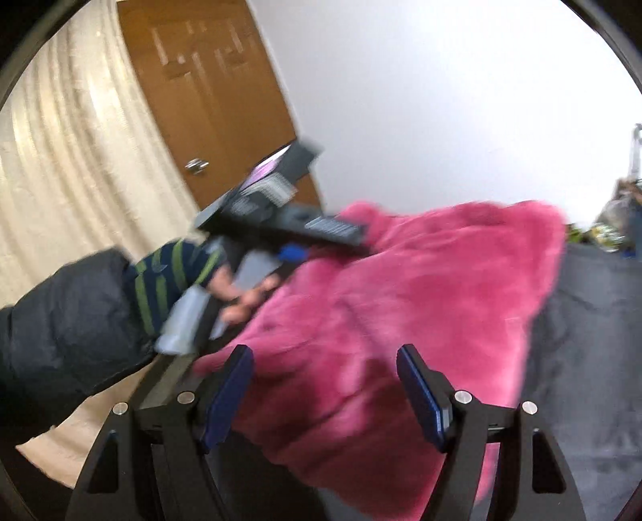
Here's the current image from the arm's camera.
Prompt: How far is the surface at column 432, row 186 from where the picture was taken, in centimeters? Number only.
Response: 134.7

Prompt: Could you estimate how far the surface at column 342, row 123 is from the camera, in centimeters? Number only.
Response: 132.8

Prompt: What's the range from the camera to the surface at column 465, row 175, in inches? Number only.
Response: 46.7

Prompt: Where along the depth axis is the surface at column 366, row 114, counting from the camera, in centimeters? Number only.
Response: 121.8

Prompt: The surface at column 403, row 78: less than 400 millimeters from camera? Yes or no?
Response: No

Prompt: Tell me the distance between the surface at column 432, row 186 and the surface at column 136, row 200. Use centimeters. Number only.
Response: 153.1

